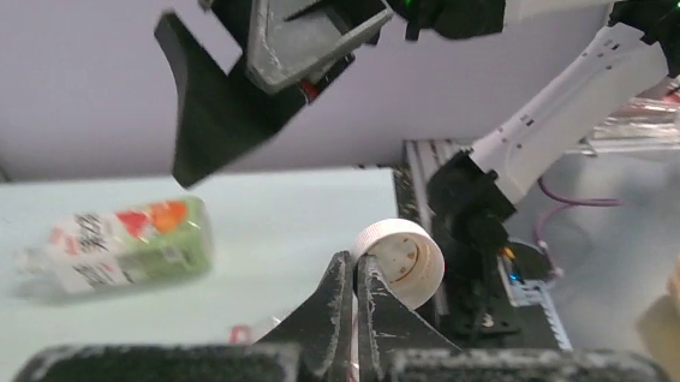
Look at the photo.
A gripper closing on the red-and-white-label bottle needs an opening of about 90 mm.
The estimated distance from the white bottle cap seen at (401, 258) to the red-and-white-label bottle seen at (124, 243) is 480 mm.
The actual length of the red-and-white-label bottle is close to 220 mm.
